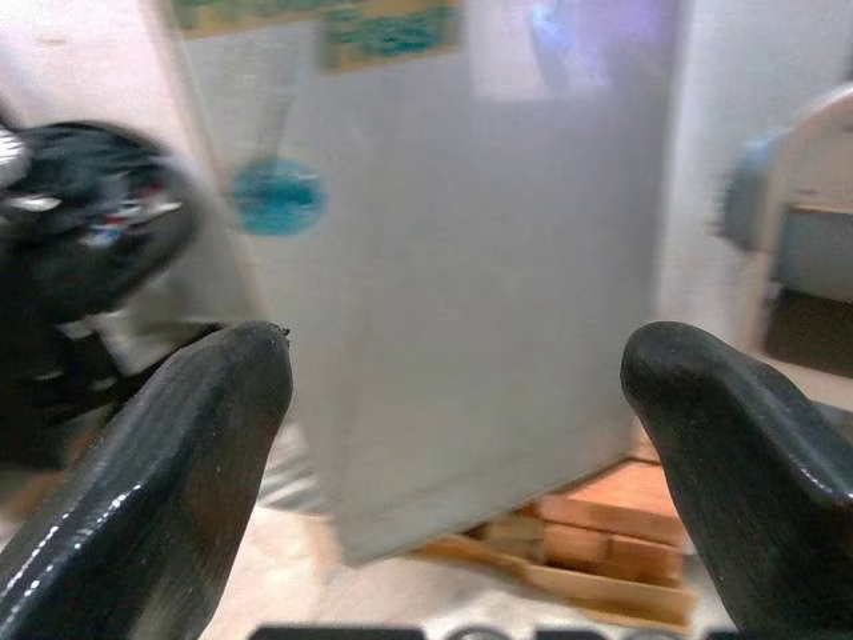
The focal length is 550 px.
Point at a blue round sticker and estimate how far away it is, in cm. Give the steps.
Location: (280, 194)
Endpoints: (235, 196), (324, 196)
Apparent size = 324 - 235 = 89 px
True size ≈ 7.0 cm
Distance = focal length · true size / apparent size = 550 · 7.0 / 89 = 43.3 cm
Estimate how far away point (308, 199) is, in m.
0.451
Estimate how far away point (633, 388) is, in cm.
9.9
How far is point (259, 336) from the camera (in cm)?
8.9
